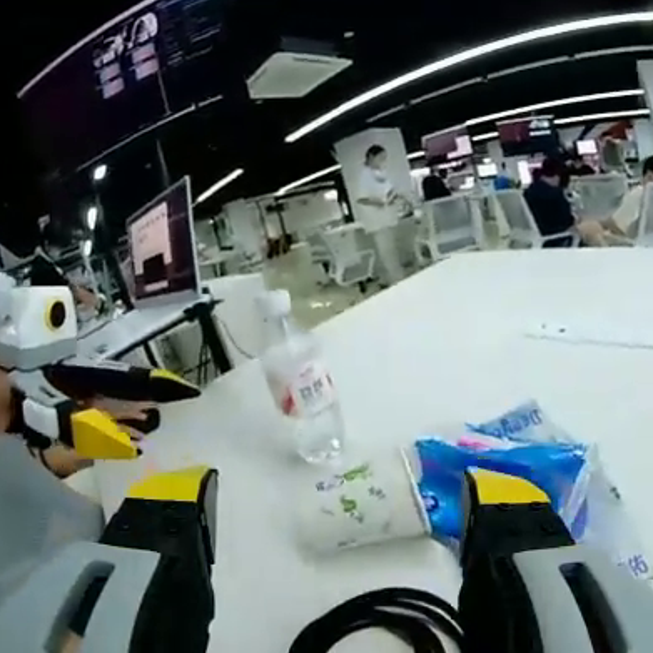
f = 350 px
Which fits the blank to make this true, closer to or farther from: 'the cup is ___ the camera than the bottle near (296, 374)'?
closer to
Does a band rising from the image's bottom edge touch the cup before it touches the bottle near (296, 374)?
yes
